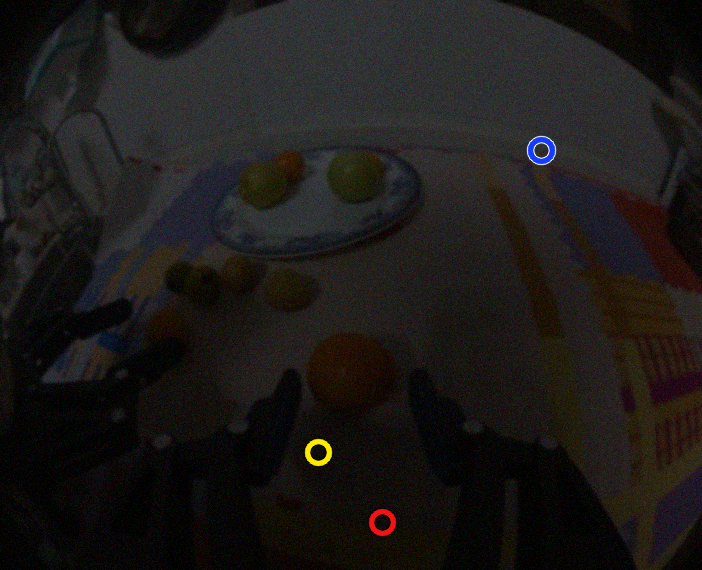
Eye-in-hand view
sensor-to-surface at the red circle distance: 9.4 centimetres.
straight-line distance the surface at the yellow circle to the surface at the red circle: 4.8 centimetres.
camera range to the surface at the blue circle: 26.2 centimetres.
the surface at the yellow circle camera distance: 11.9 centimetres.
